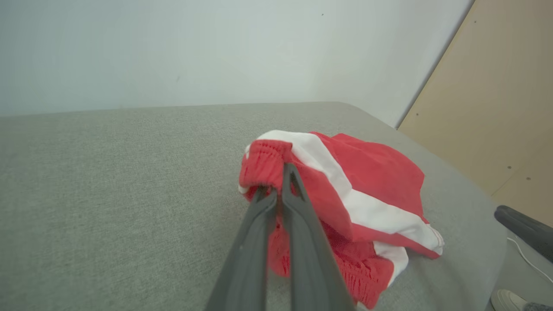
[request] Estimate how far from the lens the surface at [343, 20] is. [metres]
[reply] 0.633
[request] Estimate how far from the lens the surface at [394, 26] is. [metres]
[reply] 0.753
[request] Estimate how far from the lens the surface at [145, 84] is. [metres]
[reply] 0.467
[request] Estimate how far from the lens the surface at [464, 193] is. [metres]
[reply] 0.416
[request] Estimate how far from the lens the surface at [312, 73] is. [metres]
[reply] 0.697
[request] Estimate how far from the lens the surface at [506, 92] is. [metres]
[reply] 0.890
